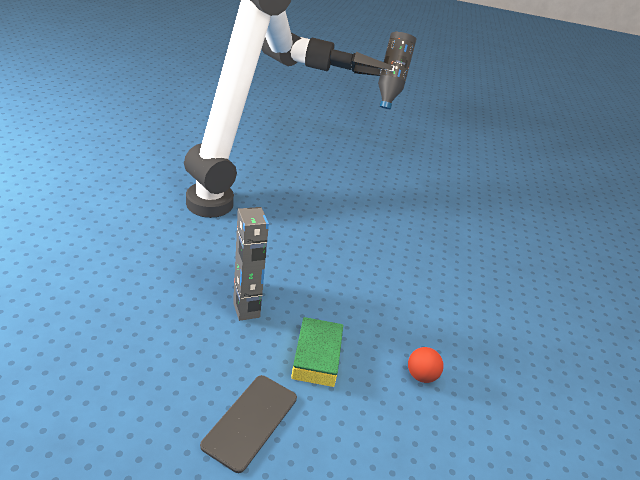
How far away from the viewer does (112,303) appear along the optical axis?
902mm

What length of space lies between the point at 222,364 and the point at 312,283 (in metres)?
0.257

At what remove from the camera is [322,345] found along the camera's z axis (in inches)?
33.22

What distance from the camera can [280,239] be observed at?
3.648ft

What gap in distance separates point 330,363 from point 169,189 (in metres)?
0.617

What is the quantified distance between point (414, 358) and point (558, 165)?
41.04 inches

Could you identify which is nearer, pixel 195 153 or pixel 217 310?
pixel 217 310

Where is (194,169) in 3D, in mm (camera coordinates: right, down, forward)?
(-263, -147, 1094)

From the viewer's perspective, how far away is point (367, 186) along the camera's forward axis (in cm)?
133.9

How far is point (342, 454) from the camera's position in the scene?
734mm

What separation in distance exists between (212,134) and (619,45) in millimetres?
2900

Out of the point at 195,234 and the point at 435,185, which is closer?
the point at 195,234

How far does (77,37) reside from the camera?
6.303 feet

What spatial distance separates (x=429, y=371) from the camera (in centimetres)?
82.1

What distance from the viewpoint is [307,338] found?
0.851 metres

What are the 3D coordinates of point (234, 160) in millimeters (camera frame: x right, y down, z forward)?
(-221, -206, 1354)

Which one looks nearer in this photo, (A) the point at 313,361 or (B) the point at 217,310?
(A) the point at 313,361
